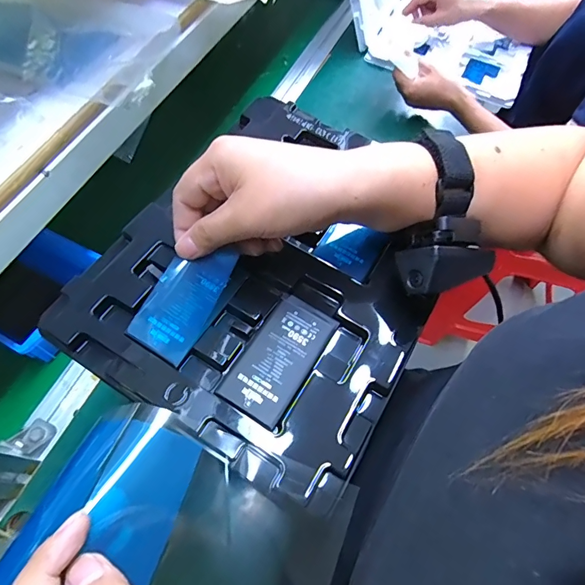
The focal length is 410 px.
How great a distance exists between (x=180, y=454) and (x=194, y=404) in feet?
0.10

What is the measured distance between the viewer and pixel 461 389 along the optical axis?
21.2 centimetres

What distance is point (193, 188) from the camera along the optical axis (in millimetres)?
251

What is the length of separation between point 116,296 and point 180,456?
0.384ft

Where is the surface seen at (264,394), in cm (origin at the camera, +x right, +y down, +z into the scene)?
(-1.8, 6.4, 25.7)

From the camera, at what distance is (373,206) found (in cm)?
24.7

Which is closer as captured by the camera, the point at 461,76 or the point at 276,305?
the point at 276,305

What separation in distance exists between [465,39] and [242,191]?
0.85 m

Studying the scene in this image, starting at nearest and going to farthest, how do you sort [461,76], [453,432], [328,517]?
1. [453,432]
2. [328,517]
3. [461,76]

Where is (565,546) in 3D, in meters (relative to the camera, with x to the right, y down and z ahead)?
(0.090, 0.084, 0.135)

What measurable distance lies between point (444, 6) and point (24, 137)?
0.78m

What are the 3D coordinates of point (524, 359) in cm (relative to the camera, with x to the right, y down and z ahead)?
(10.8, 3.1, 19.1)

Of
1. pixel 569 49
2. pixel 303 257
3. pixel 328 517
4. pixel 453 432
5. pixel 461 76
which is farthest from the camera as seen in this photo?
pixel 461 76

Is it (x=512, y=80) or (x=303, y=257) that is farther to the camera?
(x=512, y=80)

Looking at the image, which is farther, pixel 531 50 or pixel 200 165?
pixel 531 50

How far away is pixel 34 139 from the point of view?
1.115 feet

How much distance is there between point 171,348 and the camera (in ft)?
0.87

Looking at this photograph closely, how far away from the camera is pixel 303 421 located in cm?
24.7

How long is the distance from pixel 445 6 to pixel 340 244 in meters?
0.71

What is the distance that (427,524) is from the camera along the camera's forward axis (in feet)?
0.58

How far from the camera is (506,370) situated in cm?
19.5

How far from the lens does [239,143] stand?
241 millimetres

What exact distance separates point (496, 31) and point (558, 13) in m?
0.10
